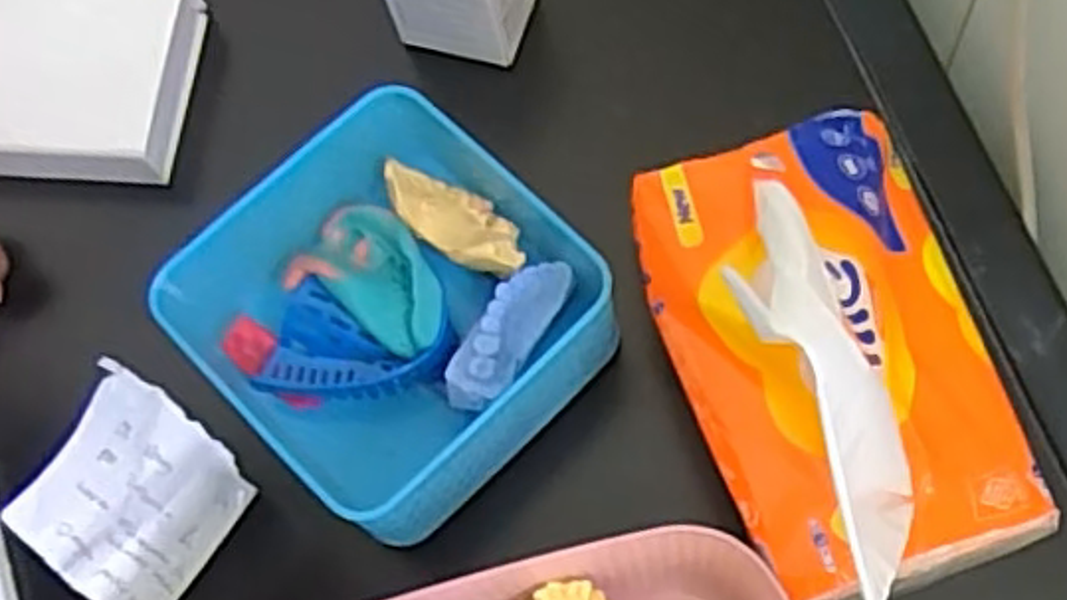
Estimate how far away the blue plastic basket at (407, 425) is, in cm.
44.3
